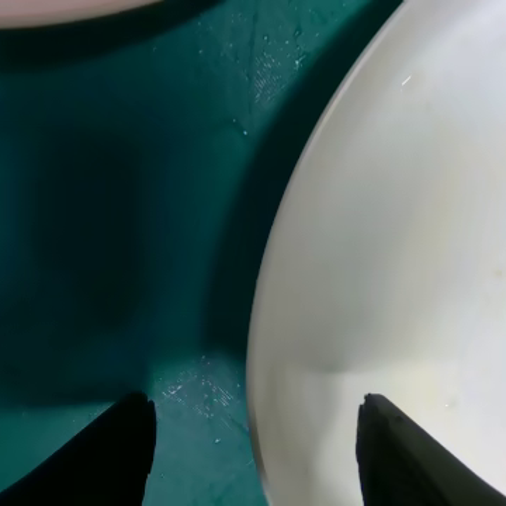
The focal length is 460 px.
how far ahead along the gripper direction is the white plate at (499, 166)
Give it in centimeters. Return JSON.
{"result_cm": 3.3}
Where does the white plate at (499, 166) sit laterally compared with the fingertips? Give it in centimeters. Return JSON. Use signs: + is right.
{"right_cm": 5.7}
